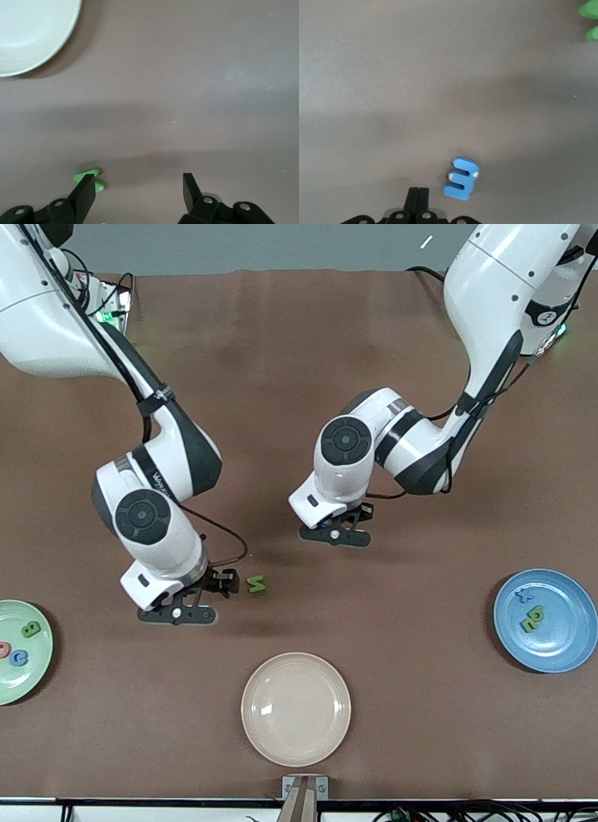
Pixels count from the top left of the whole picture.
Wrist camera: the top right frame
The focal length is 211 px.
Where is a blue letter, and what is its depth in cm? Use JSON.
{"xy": [461, 179], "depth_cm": 18.6}
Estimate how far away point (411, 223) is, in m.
0.119
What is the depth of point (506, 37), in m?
0.168
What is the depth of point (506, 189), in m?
0.194
